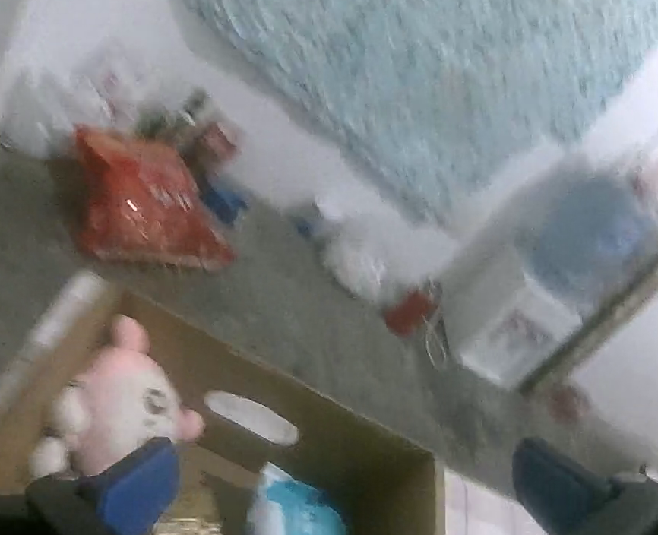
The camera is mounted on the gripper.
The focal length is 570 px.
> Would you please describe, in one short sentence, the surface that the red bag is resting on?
The red bag is resting on a plain grey floor.
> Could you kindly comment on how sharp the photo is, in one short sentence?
The photo is rather blurry, with soft edges and little fine detail.
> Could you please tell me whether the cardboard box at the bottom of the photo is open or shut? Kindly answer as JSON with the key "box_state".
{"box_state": "open"}
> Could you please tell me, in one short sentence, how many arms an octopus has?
An octopus has eight arms.
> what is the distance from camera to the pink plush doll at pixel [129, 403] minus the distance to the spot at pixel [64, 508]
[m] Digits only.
0.28
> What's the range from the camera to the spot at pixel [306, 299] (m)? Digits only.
1.51
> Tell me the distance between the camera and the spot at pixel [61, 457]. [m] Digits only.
0.32
